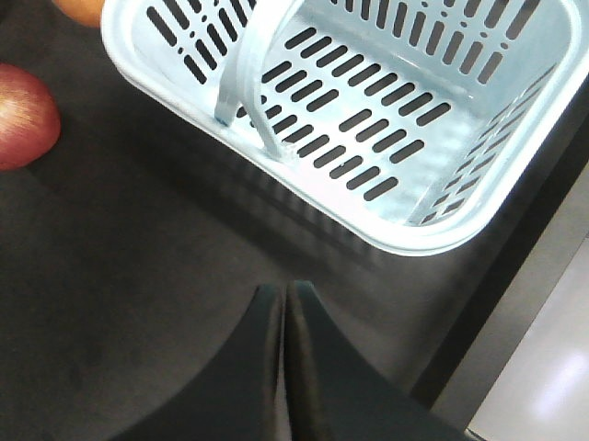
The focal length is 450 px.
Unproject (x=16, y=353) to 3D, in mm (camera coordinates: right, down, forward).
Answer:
(-239, 141, 416)

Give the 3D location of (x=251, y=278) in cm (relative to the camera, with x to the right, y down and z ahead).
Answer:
(-2.5, 7.0, 39.4)

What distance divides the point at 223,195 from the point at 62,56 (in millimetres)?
238

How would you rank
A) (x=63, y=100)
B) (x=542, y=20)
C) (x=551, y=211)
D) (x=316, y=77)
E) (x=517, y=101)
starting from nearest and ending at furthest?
1. (x=542, y=20)
2. (x=517, y=101)
3. (x=551, y=211)
4. (x=316, y=77)
5. (x=63, y=100)

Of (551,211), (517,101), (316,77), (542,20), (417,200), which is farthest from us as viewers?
(316,77)

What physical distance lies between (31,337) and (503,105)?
17.60 inches

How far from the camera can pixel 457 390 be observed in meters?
0.306

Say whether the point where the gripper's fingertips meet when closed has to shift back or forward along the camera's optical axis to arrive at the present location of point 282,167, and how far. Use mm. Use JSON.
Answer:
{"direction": "forward", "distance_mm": 137}

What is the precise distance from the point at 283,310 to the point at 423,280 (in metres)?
0.284

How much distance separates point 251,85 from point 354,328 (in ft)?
0.821

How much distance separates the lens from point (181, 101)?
0.279 m

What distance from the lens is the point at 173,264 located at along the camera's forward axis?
0.409 meters

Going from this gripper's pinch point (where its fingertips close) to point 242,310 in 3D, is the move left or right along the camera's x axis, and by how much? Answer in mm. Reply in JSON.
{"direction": "left", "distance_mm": 33}

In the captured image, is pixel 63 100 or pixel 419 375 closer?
pixel 419 375

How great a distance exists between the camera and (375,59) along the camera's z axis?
418 mm

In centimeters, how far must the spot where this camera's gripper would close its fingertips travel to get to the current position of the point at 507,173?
17.4

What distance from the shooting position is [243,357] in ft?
0.268

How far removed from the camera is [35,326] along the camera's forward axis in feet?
1.373

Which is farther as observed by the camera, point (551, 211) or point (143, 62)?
point (551, 211)

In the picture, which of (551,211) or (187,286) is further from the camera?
(187,286)

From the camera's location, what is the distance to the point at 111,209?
1.415 feet

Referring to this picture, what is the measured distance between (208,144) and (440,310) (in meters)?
0.248

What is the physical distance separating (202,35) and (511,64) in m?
0.238

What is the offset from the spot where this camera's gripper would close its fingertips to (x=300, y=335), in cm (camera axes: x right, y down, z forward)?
(0.4, -0.3, -3.0)

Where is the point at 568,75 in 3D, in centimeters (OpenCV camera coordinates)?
(15.5, -6.6, 24.8)

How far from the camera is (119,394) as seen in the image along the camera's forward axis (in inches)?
15.46

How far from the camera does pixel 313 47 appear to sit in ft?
1.415
